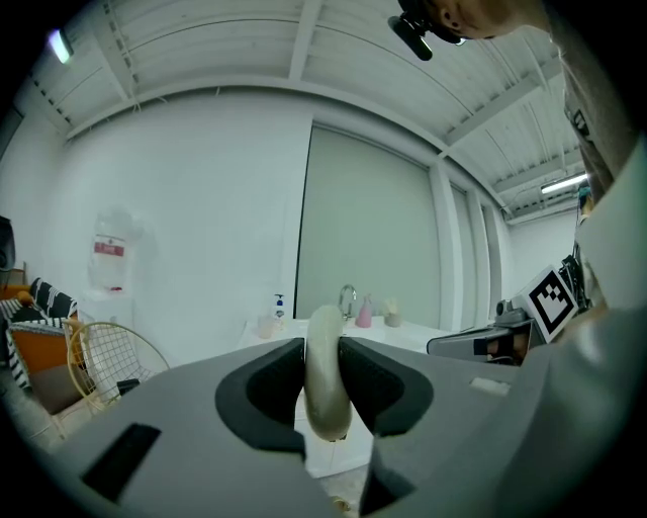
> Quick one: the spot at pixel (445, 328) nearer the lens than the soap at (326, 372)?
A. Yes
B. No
B. No
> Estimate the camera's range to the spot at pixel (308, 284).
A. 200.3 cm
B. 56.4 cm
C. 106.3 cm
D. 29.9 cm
C. 106.3 cm
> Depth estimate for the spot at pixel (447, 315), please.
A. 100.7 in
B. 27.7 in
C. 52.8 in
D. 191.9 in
C. 52.8 in
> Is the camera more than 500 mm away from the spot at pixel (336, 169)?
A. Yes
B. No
A. Yes
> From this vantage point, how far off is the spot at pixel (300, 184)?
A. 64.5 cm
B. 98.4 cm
B. 98.4 cm
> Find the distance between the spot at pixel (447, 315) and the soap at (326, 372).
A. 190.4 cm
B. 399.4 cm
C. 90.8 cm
A. 190.4 cm
